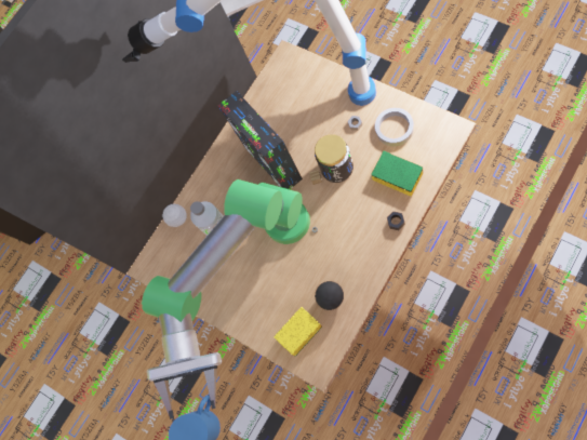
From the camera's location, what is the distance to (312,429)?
84.68 inches

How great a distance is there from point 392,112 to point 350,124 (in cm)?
11.0

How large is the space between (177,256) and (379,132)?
1.923ft

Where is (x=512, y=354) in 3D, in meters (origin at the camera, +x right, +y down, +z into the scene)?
(0.750, 0.459, 2.088)

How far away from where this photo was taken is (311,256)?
1.504 meters

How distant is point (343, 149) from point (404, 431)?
111.1 cm

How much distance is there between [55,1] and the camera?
131.1cm

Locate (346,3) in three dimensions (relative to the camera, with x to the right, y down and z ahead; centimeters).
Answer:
(22.9, -92.5, 270.4)

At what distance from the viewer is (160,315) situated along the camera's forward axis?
52.21 inches

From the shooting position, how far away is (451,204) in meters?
2.310

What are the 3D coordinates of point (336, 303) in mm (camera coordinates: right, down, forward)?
(97, 187, 1403)

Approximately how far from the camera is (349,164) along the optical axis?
150.4cm

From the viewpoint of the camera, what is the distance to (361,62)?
143.5cm

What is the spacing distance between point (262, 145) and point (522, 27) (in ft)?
5.273

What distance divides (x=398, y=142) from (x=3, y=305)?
181.2cm

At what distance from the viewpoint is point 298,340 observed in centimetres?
140.7

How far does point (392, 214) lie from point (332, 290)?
9.35 inches

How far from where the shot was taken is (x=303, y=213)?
1.508m
